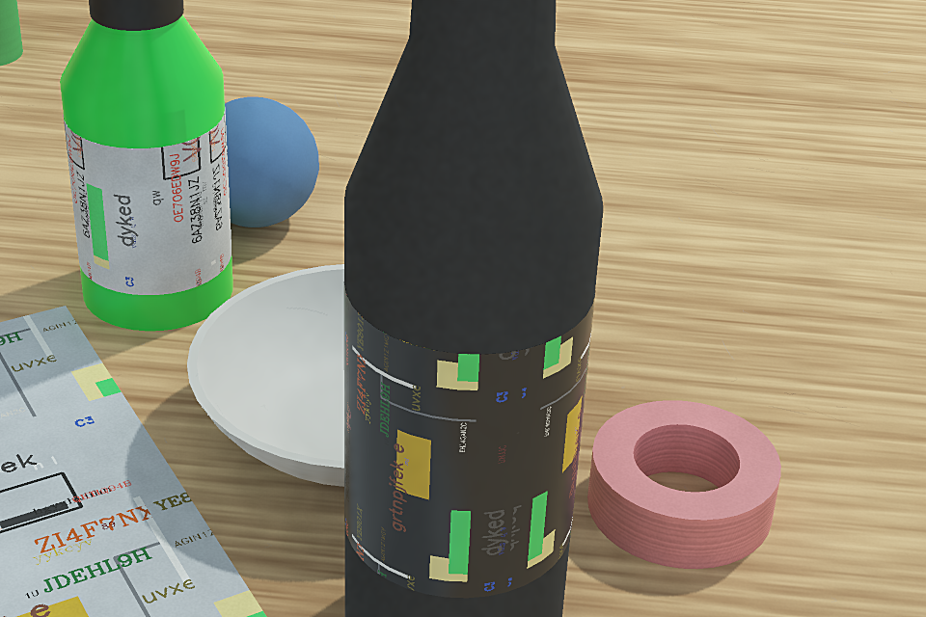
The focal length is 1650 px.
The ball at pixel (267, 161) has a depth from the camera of 59.9 cm.
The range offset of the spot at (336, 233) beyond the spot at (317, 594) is 16.2 cm.
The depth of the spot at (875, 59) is 77.8 cm.
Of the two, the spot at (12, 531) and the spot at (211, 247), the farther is the spot at (211, 247).
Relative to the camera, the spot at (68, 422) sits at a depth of 52.7 cm.
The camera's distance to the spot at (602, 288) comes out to 60.5 cm.
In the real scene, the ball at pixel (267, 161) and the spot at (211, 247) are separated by 4.9 cm, point to point.
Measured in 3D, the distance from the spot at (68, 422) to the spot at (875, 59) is 43.6 cm.
